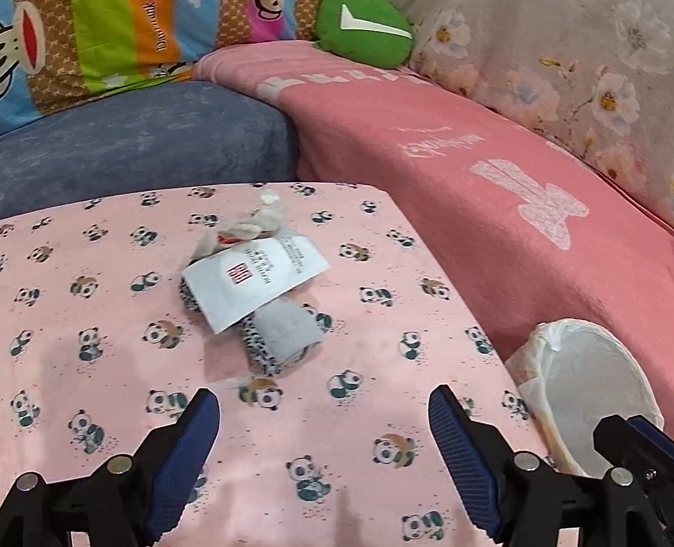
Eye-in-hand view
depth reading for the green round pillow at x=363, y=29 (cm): 98.9
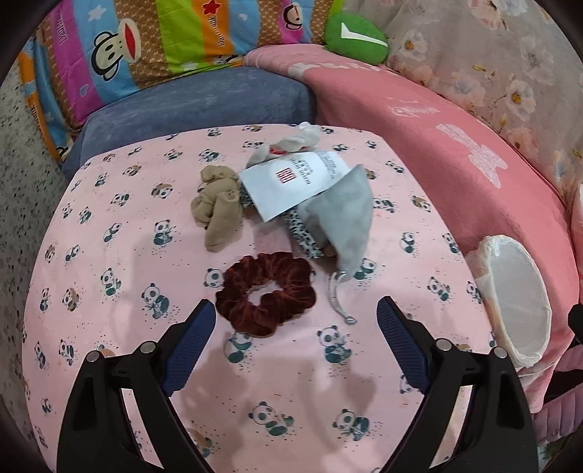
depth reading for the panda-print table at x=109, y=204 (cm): 24.0
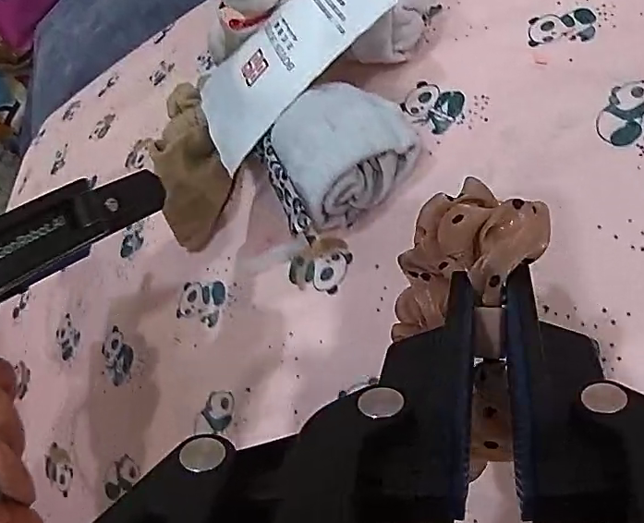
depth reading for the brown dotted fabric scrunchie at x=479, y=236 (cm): 13.2
